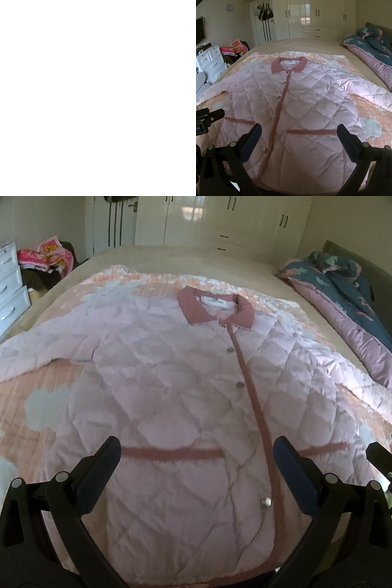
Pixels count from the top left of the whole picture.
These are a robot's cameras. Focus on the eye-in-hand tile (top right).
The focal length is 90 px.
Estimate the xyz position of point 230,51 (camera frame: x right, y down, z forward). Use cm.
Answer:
(-127.1, -92.3, 134.8)

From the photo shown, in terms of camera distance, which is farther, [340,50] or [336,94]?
[340,50]

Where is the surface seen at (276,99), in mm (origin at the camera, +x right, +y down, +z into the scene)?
(-66, 4, 344)

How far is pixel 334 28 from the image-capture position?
188.3cm

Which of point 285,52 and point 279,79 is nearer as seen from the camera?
point 279,79

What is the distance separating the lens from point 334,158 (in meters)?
0.167

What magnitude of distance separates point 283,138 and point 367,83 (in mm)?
444

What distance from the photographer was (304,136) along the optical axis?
0.223 metres

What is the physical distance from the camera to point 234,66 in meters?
0.734

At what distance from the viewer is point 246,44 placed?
1.869m

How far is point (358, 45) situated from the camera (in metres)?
0.700

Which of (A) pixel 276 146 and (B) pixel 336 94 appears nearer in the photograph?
(A) pixel 276 146

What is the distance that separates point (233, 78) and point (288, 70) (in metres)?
0.349

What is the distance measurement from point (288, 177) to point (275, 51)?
103.4 cm

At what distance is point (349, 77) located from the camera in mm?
367

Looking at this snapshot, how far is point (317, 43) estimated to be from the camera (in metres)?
1.105

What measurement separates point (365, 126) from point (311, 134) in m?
0.192
